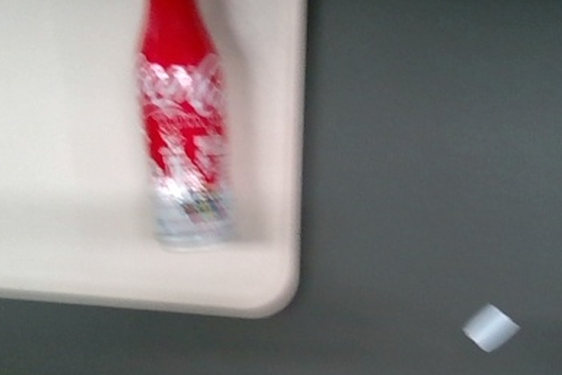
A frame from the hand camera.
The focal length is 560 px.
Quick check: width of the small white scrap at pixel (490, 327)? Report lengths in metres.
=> The small white scrap at pixel (490, 327): about 0.029 m.
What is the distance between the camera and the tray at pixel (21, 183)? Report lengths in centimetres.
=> About 39.2 cm from the camera.
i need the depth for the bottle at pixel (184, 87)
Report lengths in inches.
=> The camera is 12.6 in from the bottle at pixel (184, 87).
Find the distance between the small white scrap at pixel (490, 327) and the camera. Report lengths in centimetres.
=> Roughly 39.4 cm.
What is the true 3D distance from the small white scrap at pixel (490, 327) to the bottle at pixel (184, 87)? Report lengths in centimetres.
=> It's about 25.5 cm.
